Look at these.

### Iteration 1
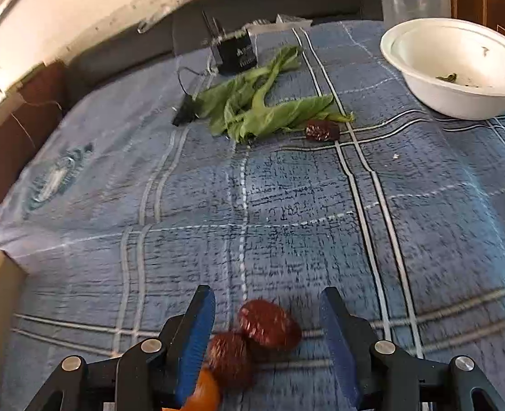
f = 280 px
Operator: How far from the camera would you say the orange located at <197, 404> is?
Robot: 9.4 centimetres

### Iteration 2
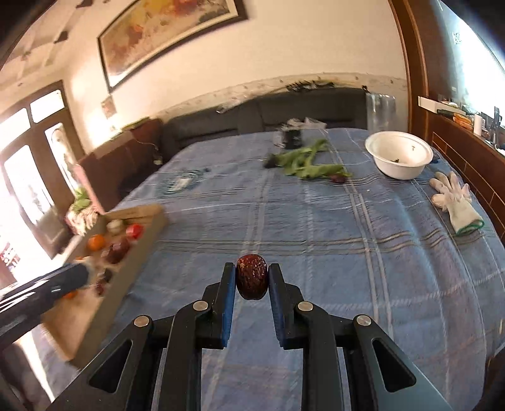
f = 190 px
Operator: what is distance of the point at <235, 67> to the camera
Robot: 124.1 centimetres
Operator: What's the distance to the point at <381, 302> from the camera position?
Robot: 14.8 centimetres
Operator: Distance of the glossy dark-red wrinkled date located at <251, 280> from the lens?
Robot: 11.2 centimetres

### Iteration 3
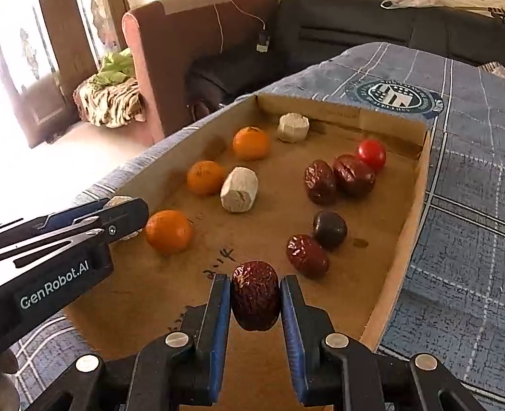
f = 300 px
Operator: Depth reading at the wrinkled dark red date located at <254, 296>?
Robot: 11.2 centimetres
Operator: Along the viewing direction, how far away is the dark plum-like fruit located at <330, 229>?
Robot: 19.2 centimetres
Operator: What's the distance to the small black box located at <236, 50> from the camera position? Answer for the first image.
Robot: 33.8 centimetres
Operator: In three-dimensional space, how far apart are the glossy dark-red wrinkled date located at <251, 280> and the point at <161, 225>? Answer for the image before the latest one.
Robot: 26.2 centimetres
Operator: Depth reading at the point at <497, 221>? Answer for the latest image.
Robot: 19.8 centimetres
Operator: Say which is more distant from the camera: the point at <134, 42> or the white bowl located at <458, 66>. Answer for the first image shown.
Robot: the point at <134, 42>
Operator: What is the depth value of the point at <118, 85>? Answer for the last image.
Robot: 191.2 centimetres
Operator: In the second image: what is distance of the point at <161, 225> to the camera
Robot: 32.0 centimetres
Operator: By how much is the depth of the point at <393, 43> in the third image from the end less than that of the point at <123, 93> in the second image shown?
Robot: 139.2 centimetres
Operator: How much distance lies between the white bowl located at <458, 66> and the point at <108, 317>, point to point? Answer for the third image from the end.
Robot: 38.7 centimetres
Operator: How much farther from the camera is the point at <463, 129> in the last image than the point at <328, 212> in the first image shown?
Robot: 14.8 centimetres
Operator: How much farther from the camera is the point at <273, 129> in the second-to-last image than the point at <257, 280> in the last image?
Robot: 111.9 centimetres
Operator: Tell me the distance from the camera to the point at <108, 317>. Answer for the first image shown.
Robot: 16.1 centimetres
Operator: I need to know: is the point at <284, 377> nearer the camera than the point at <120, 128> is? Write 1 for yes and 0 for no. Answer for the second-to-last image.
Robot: 1
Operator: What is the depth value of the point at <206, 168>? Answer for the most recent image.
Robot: 24.6 centimetres
